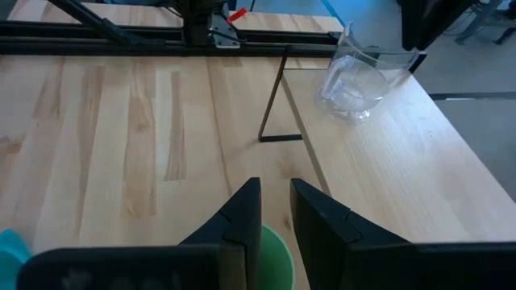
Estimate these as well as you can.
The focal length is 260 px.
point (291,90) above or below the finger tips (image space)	above
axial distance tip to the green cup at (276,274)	0.078 meters
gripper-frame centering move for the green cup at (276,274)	0.007 meters to the right; 0.130 meters down
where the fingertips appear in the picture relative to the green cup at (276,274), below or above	above
